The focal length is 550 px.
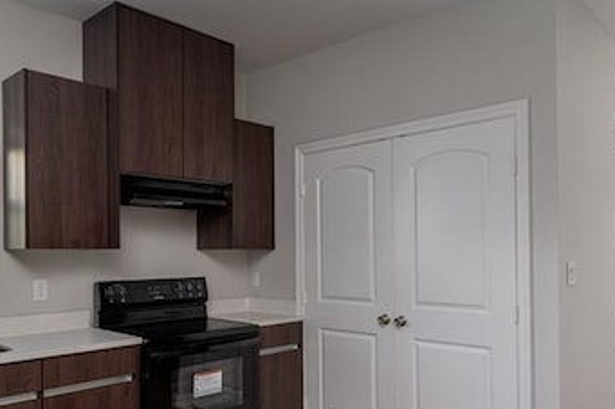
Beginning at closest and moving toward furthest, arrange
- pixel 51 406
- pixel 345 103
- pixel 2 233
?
pixel 51 406 → pixel 2 233 → pixel 345 103

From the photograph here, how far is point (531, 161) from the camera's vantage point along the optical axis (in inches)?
106

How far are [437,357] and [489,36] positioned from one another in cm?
174

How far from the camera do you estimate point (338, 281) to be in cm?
353

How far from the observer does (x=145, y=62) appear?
3231 mm

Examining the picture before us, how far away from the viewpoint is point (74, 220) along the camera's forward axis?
2926 mm

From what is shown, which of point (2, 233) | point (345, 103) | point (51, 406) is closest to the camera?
point (51, 406)

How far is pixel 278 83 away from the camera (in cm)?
404

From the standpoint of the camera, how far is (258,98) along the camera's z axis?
13.8ft

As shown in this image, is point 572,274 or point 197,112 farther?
point 197,112

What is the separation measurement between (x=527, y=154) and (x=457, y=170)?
15.7 inches

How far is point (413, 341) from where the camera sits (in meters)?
3.10

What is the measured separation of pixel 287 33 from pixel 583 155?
188 cm

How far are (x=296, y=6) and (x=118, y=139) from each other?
4.00 ft

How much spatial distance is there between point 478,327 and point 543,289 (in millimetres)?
407

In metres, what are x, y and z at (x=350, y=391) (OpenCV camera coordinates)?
(0.28, 1.20, 3.40)

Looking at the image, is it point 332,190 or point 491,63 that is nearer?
point 491,63

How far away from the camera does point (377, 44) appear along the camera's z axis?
3427mm

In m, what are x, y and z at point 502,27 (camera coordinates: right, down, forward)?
(1.00, -0.90, 2.85)

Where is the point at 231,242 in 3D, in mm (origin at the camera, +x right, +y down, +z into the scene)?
(-500, 262, 3699)

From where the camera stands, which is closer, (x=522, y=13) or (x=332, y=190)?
(x=522, y=13)

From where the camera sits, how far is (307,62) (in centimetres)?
384

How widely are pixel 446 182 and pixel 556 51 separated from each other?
2.74 ft
